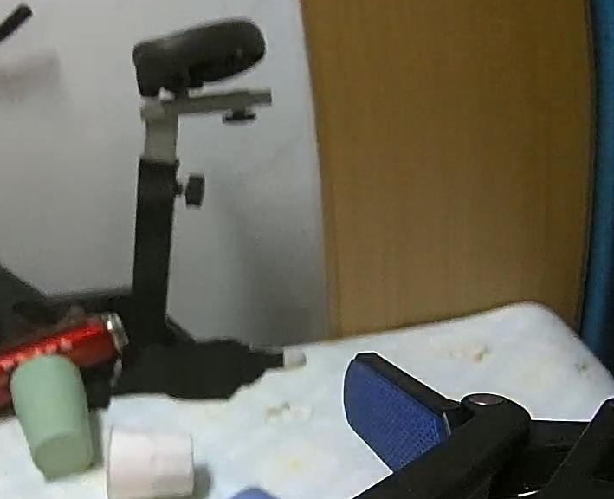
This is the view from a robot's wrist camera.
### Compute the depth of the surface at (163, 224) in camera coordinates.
About 0.968 meters.

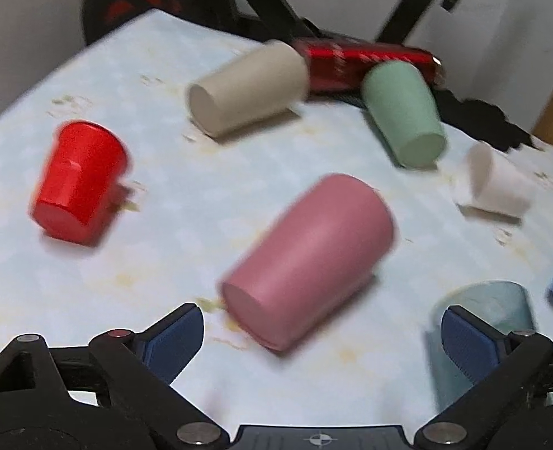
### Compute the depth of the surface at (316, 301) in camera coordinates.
About 0.227 meters.

